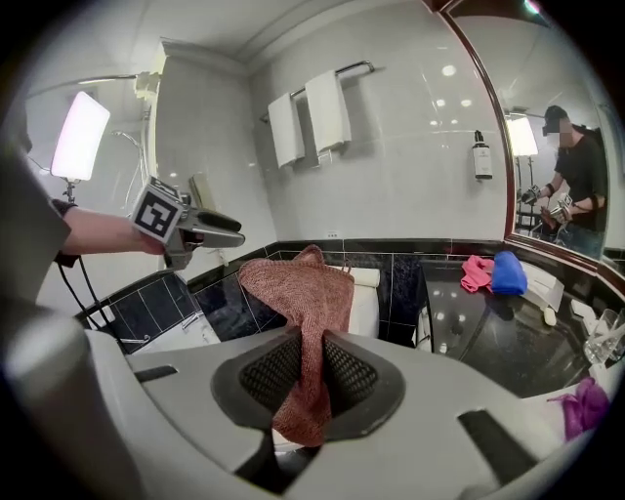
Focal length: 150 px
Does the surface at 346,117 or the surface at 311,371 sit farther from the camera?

The surface at 346,117.

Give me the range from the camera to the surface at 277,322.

About 96.3 cm.

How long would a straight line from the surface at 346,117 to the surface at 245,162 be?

About 57.7 cm.

